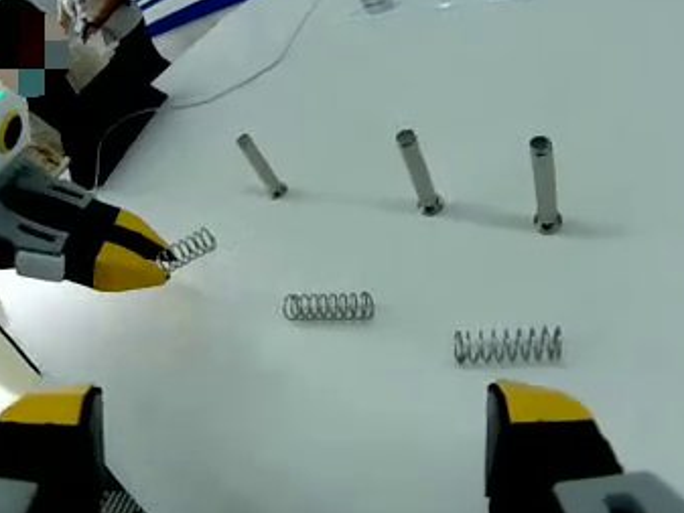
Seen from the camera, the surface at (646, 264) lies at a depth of 7.0 in.
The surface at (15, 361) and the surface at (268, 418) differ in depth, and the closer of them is the surface at (268, 418).
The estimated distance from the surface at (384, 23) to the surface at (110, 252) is 16.7 in.
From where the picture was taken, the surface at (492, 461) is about 3.9 in away.
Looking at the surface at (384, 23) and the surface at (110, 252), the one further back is the surface at (384, 23).
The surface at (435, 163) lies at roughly 11.3 in from the camera.
